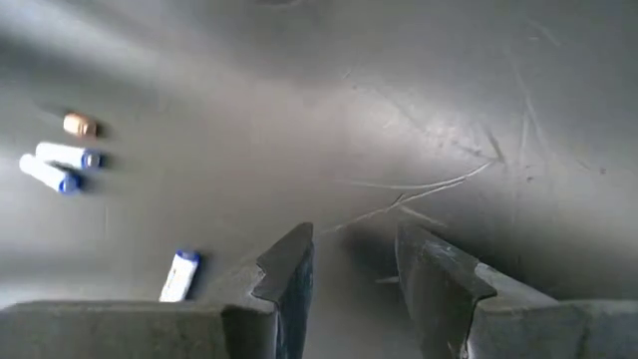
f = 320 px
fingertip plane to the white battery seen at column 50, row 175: 7.6 cm
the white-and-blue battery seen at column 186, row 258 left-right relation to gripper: left
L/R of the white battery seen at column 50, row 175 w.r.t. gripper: left
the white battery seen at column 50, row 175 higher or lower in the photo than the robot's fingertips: higher
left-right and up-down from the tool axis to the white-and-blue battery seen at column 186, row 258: 7.1 cm to the left / 2.7 cm down
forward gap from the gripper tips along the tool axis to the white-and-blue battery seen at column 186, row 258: 2.7 cm
